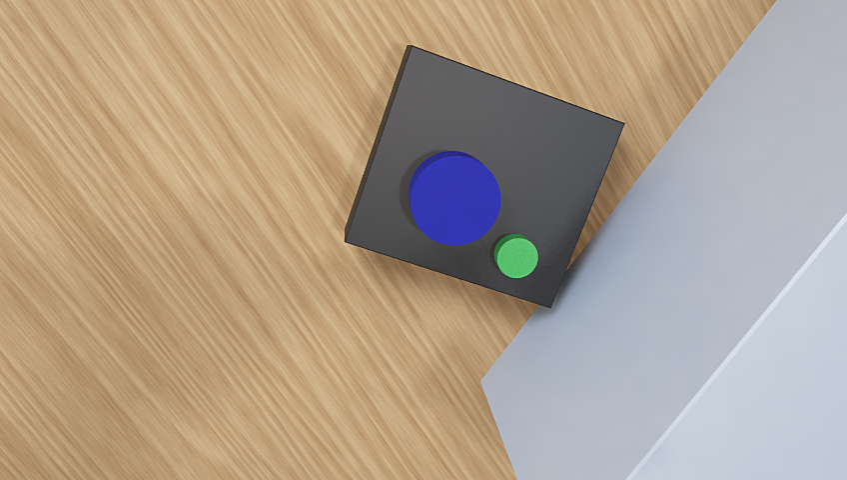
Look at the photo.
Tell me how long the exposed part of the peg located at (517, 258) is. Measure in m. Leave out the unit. 0.007
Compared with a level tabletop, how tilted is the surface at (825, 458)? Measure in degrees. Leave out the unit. 0
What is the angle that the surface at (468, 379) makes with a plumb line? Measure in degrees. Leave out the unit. 90
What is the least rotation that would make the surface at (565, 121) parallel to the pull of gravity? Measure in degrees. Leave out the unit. 90
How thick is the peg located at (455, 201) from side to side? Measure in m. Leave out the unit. 0.032
